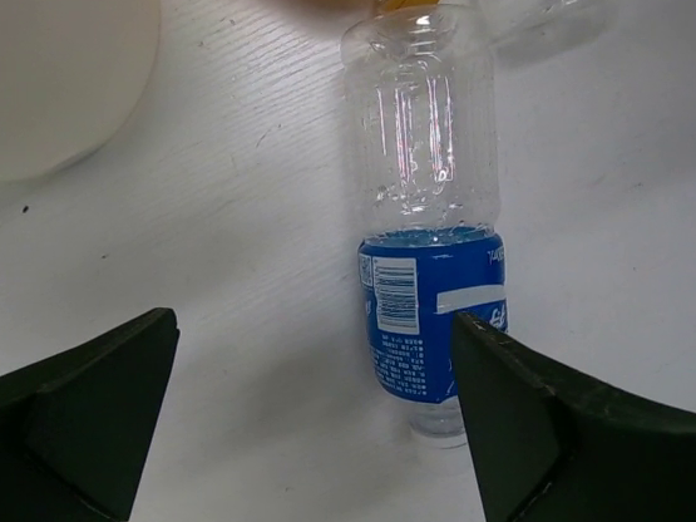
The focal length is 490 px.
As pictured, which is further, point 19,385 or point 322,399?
point 322,399

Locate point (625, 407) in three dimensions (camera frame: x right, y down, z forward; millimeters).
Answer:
(43, 23, 78)

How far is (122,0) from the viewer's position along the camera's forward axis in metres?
0.23

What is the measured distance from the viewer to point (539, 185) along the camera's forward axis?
0.875 ft

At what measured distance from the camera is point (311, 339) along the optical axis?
264 mm

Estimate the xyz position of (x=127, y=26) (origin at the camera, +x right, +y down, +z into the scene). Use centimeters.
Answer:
(-10.6, -11.2, 23.1)

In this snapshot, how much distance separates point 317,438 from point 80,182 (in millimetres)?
183

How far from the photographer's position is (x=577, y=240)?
27.3cm

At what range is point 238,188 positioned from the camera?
24.9 centimetres

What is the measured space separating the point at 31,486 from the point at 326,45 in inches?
8.84

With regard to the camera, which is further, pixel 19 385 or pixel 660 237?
pixel 660 237

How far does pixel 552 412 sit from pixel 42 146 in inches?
9.82

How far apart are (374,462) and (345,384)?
5.0cm

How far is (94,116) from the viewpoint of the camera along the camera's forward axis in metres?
0.23

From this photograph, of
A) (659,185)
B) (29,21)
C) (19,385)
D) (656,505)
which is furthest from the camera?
(659,185)

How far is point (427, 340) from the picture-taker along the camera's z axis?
0.673 feet

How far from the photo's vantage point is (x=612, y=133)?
26.8 cm

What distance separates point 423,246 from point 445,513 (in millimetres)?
176

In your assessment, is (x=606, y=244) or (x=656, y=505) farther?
(x=606, y=244)

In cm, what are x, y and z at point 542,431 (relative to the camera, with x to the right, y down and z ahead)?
(3.4, 2.9, 8.6)

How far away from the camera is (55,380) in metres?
0.09

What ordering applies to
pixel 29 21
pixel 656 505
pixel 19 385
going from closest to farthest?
pixel 656 505 < pixel 19 385 < pixel 29 21

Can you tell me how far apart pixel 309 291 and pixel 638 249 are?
184 mm
